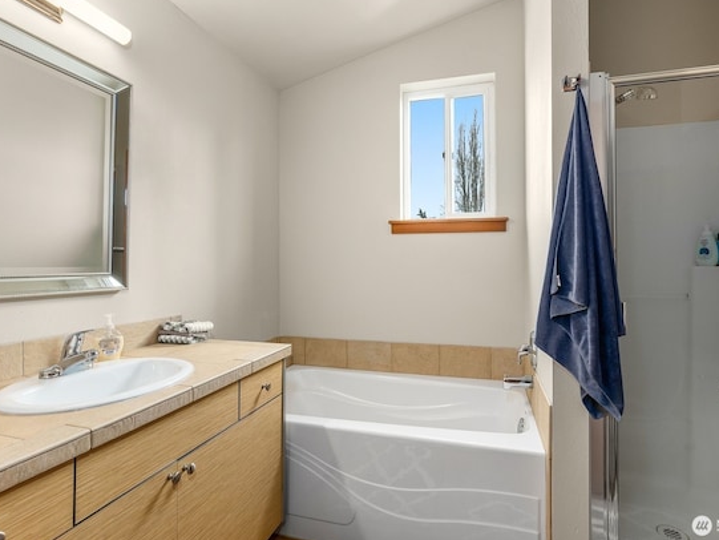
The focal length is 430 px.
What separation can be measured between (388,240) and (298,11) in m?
1.29

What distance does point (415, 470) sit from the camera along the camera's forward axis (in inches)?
65.9

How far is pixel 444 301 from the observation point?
8.15 feet

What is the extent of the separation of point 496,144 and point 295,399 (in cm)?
187

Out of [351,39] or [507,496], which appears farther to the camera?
[351,39]

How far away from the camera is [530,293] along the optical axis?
6.71 ft

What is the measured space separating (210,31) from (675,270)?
245cm

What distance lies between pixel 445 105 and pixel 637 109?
3.66 feet

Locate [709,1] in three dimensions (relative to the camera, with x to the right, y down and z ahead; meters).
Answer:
(1.67, -1.28, 2.00)

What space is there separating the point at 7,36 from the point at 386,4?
1619 mm

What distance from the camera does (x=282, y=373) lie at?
1783 mm

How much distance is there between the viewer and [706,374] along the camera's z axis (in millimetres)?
1819

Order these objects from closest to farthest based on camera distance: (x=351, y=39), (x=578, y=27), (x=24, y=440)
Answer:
(x=24, y=440), (x=578, y=27), (x=351, y=39)

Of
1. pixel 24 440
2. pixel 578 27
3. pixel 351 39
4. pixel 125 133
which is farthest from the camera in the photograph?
pixel 351 39

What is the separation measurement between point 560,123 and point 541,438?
117cm

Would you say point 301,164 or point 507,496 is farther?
point 301,164

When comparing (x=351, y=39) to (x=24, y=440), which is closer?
(x=24, y=440)

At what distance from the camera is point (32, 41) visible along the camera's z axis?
134cm

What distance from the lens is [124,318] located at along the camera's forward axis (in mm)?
1681

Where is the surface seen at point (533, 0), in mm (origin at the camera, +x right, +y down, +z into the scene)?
(770, -1191, 1868)

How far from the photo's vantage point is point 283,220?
111 inches

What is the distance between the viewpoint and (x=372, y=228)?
8.58 feet

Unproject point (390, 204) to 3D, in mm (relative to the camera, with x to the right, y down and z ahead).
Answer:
(186, -398, 2579)
